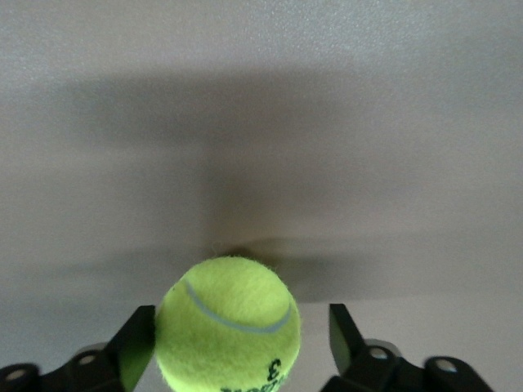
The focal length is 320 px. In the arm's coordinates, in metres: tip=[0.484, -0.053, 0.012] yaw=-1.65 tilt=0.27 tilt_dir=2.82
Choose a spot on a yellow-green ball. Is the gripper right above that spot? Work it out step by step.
Yellow-green ball: pixel (228, 331)
Where the gripper would land: (242, 312)
Error right in the picture ~ -0.002 m
Error up in the picture ~ 0.019 m (measured parallel to the ground, though from here the point appears below the landing spot)
Picture right, in the arm's axes = (cos(yaw), sin(yaw)) = (cos(-1.65), sin(-1.65)) = (-0.079, -0.997)
Picture up, in the arm's axes = (-sin(yaw), cos(yaw)) = (0.997, -0.079)
Move = error right * picture right + error up * picture up = -0.002 * (-0.079, -0.997) + 0.019 * (0.997, -0.079) = (0.019, 0.000) m
Target = tip + move = (0.484, -0.053) + (0.019, 0.000) = (0.503, -0.053) m
Length of the move = sqrt(0.019**2 + 0.000**2) = 0.019 m
Lined up (within 0.02 m)? 0.019 < 0.02, so yes
